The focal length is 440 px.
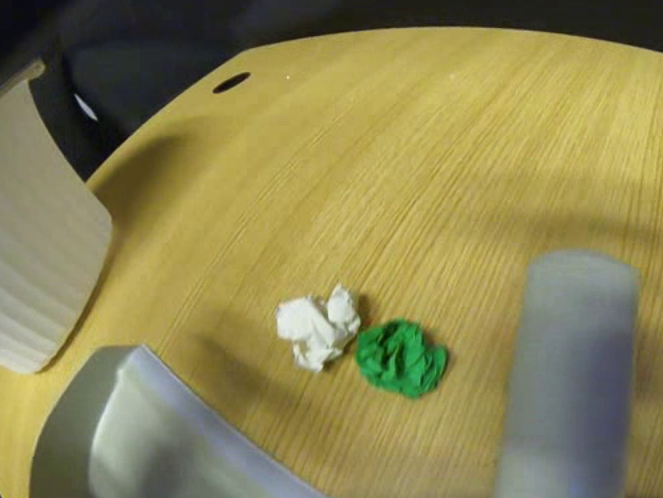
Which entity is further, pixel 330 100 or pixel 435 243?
pixel 330 100

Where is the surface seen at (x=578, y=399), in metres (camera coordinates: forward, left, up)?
(0.087, -0.061, -0.043)

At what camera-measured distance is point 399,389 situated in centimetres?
17.3

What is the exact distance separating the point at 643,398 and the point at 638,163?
0.168 m

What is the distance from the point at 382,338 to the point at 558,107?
0.226 meters

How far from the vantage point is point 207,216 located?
1.065 feet

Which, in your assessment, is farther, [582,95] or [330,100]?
[330,100]

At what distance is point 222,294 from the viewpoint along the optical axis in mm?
267

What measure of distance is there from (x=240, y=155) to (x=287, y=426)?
0.259 metres

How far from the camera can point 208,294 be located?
0.273 meters

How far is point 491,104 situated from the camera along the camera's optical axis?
29.1 cm

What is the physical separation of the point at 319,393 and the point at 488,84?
28.6 cm

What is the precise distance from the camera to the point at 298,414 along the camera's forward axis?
19.5 cm

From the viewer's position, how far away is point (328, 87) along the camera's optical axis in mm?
396

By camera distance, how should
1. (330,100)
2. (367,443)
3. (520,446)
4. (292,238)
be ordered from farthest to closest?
(330,100)
(292,238)
(367,443)
(520,446)

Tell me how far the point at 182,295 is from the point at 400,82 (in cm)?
25.9

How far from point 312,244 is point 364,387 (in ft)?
0.346

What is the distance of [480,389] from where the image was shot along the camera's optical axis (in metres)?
0.164

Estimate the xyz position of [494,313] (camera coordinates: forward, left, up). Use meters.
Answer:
(0.183, -0.075, -0.033)

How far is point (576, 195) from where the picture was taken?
8.20 inches

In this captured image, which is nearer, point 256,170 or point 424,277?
point 424,277

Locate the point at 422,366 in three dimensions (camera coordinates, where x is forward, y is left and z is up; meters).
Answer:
(0.172, -0.038, -0.056)

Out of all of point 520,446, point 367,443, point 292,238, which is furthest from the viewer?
point 292,238
